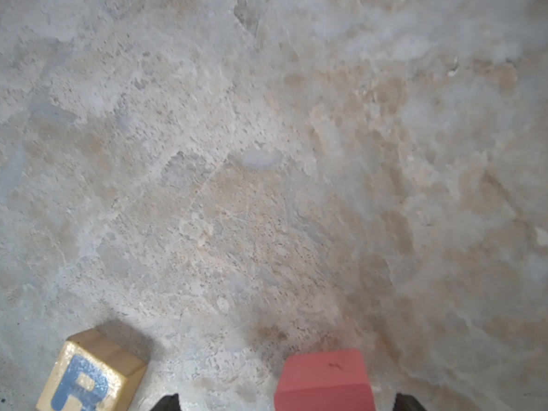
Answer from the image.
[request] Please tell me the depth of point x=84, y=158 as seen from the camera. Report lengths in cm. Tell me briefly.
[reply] Measured from the camera, point x=84, y=158 is 14.4 cm away.
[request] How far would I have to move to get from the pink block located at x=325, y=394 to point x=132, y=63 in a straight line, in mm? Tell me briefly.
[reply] Measured in 3D, the distance from the pink block located at x=325, y=394 to point x=132, y=63 is 145 mm.
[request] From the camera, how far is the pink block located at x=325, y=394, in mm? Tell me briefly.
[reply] The pink block located at x=325, y=394 appears at a camera distance of 90 mm.
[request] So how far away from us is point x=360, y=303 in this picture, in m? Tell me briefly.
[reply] The camera is separated from point x=360, y=303 by 0.118 m.
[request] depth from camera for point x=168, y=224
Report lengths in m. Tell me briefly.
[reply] Measured from the camera, point x=168, y=224 is 0.134 m away.
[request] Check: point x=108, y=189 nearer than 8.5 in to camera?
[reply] Yes
